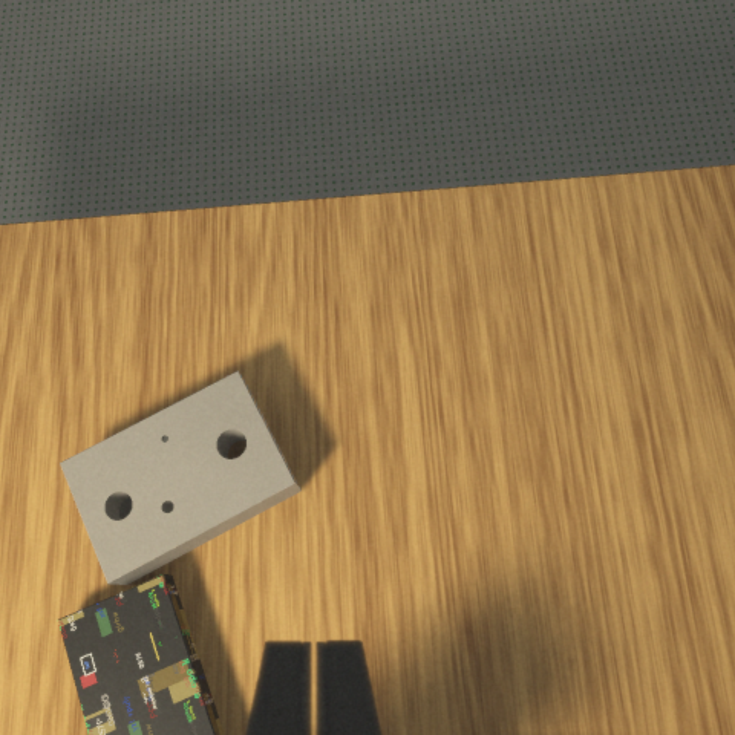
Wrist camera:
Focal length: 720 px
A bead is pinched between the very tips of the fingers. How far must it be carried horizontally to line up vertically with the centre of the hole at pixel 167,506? 13 cm
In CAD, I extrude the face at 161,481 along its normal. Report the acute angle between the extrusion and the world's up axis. 0°
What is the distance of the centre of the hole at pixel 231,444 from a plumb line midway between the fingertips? 12 cm
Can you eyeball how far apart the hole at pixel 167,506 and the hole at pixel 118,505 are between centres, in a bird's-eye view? 3 cm
